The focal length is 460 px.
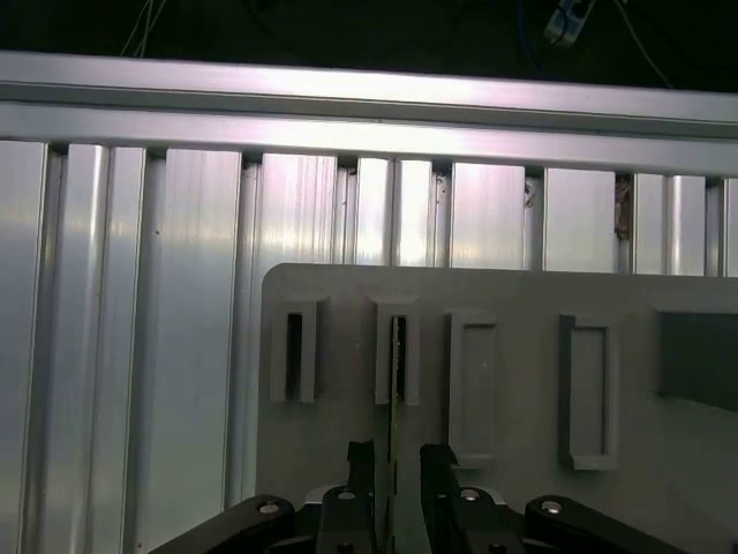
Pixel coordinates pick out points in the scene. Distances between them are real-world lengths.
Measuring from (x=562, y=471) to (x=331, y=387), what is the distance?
98 mm

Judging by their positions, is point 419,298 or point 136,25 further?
point 136,25

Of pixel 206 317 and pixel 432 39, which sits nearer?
pixel 206 317

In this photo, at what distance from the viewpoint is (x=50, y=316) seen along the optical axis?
7.32 inches

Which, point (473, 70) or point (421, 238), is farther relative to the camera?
point (473, 70)

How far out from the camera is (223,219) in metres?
0.19

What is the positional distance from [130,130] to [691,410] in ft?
0.85

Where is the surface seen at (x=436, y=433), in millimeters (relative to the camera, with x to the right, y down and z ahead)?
(27, 59, 179)

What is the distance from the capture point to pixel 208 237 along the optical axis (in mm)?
189

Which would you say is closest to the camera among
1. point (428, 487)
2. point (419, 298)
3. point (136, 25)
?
point (428, 487)

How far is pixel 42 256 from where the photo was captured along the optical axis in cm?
18.6

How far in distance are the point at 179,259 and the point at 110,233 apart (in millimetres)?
31

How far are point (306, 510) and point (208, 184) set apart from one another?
136 mm

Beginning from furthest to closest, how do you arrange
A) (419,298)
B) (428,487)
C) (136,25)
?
(136,25)
(419,298)
(428,487)

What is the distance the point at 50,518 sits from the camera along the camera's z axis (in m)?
0.18

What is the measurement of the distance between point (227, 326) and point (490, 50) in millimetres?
1082

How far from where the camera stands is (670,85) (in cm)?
106.1

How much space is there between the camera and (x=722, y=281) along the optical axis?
0.623 ft

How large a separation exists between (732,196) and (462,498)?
0.18 m

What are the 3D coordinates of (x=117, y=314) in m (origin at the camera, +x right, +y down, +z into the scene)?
(-0.103, 0.013, 0.186)

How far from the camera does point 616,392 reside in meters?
0.17

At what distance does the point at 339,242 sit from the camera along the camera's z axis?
0.19 metres

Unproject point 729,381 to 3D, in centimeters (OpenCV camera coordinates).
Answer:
(12.1, 3.3, 15.1)
